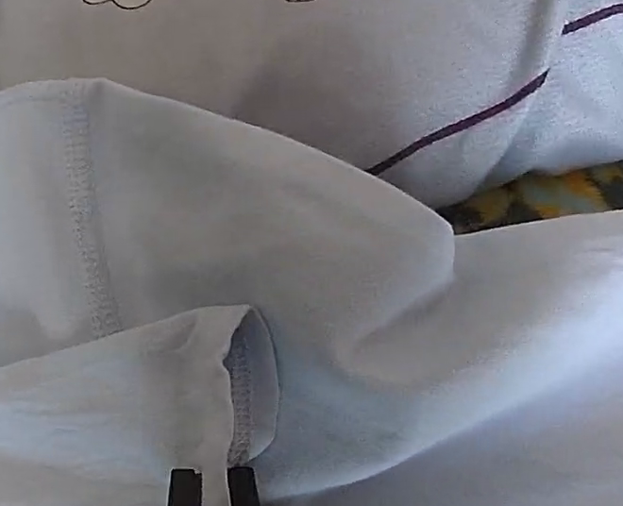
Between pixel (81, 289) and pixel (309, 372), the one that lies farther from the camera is pixel (81, 289).
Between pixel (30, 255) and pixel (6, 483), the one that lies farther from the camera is pixel (30, 255).
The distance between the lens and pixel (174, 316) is 116mm.
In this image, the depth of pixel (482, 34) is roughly 130mm.
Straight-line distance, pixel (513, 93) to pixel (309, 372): 81mm.
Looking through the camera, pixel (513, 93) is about 130mm away.
